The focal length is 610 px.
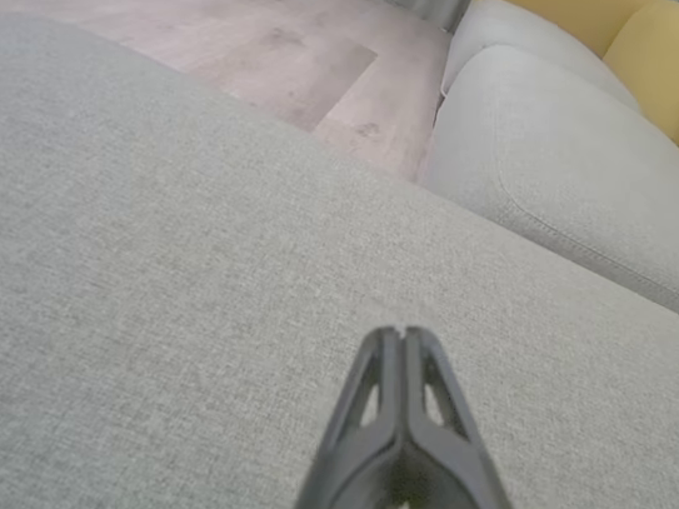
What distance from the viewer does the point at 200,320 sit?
9.12 inches

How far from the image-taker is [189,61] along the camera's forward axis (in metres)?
1.485

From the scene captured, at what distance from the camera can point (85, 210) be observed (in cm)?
26.2

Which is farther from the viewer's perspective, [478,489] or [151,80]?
[151,80]

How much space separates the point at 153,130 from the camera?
34.6 centimetres

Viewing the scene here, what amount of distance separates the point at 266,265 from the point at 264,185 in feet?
0.246

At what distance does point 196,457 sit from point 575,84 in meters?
1.339

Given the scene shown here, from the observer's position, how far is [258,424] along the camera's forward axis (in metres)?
0.204

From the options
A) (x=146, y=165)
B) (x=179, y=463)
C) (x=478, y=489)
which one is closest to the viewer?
(x=478, y=489)

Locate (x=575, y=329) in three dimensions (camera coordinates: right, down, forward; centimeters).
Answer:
(13.5, 4.3, 33.8)

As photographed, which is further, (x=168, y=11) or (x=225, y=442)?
(x=168, y=11)

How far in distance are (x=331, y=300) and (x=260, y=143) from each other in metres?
0.158

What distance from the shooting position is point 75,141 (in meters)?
0.305

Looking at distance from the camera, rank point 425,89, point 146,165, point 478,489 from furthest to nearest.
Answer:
point 425,89
point 146,165
point 478,489

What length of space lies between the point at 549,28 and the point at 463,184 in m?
1.850

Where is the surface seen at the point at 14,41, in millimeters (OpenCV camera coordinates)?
(-193, -126, 387)

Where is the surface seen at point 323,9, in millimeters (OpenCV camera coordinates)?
(-61, -976, 2520)

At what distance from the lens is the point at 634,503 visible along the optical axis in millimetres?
237

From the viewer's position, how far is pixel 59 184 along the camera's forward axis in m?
0.270

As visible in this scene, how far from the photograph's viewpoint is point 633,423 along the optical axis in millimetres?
281

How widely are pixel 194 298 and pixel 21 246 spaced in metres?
0.063

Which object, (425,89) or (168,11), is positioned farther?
(425,89)

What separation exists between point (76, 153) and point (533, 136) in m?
0.651
